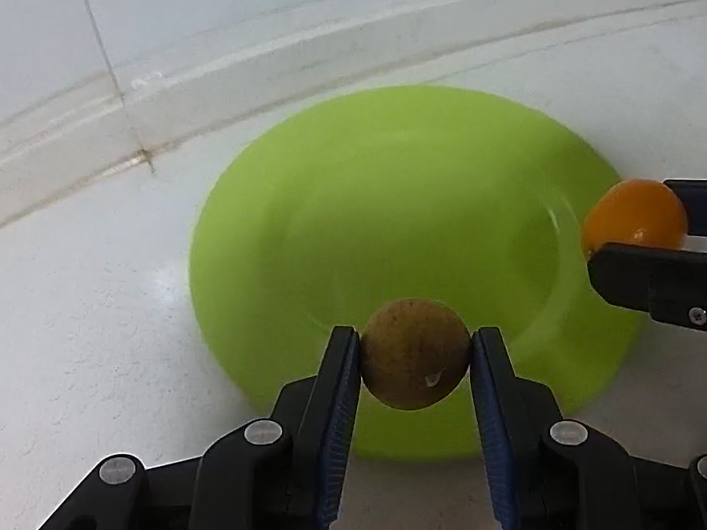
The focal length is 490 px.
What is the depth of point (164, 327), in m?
0.212
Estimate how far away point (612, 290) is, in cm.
14.0
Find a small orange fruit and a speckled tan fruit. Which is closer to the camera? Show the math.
Small orange fruit: at (640, 212), depth: about 14.4 cm
Speckled tan fruit: at (413, 339), depth: about 11.2 cm
Compare the depths: 11.2 < 14.4
Closer to the camera: speckled tan fruit
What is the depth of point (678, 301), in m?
0.118
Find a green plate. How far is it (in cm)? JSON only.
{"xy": [458, 198], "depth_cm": 25.6}
